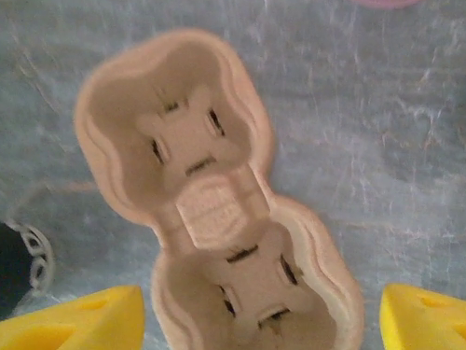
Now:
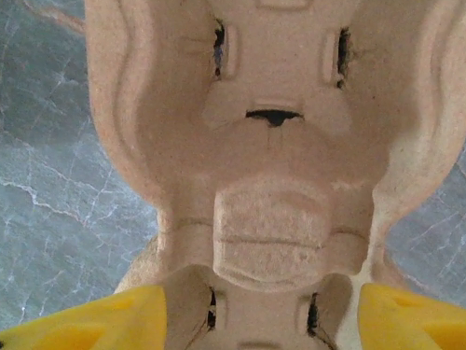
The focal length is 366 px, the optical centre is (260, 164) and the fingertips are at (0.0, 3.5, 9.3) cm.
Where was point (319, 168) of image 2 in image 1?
[223, 170]
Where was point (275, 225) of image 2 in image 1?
[208, 202]
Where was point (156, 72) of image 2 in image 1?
[124, 166]
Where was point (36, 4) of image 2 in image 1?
[61, 187]
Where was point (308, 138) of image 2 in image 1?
[220, 165]
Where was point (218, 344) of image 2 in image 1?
[245, 324]
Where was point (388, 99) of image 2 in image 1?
[235, 124]
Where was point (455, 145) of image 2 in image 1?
[264, 121]
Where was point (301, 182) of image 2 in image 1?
[211, 176]
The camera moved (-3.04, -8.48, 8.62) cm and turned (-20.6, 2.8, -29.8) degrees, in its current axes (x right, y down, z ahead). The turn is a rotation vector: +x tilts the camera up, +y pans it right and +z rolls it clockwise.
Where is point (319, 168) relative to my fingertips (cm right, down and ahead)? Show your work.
In image 1: (223, 170)
Lens distortion: small
Without the rotation = (223, 170) rotated by (20.6, -2.8, 29.8) degrees = (240, 13)
Parallax in y = 13 - 168 = -155 px
Pixels from centre = 13 - 164 = -151 px
Depth = (focal length × move down - pixels from centre × move ahead) / parallax = (366 × (-8.48) - (-151) × 8.62) / (-155) = (-3103.68 - (-1301.62)) / (-155) = -1802.06 / (-155) = 11.6 cm
Right of the camera = (x - centre x) × depth / focal length = (319 - 260) × 11.6 / 366 = 1.9 cm
Down from the camera = (y - centre y) × depth / focal length = (168 - 164) × 11.6 / 366 = 0.1 cm
From the fingertips = (right, down, depth) - fingertips = (1.9, 0.1, 11.6) - (0.0, 3.5, 9.3) = (1.9, -3.4, 2.3) cm
Would the fingertips close on that exact spot? no
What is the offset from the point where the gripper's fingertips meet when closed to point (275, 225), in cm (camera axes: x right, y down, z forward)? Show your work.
In image 1: (208, 202)
Lens distortion: small
Without the rotation = (208, 202) rotated by (20.6, -2.8, 29.8) degrees = (210, 36)
Parallax in y = 36 - 225 = -189 px
Pixels from centre = 36 - 164 = -128 px
Depth = (focal length × move down - pixels from centre × move ahead) / parallax = (366 × (-8.48) - (-128) × 8.62) / (-189) = (-3103.68 - (-1103.36)) / (-189) = -2000.32 / (-189) = 10.6 cm
Right of the camera = (x - centre x) × depth / focal length = (275 - 260) × 10.6 / 366 = 0.4 cm
Down from the camera = (y - centre y) × depth / focal length = (225 - 164) × 10.6 / 366 = 1.8 cm
From the fingertips = (right, down, depth) - fingertips = (0.4, 1.8, 10.6) - (0.0, 3.5, 9.3) = (0.4, -1.7, 1.3) cm
Would the fingertips close on that exact spot? no
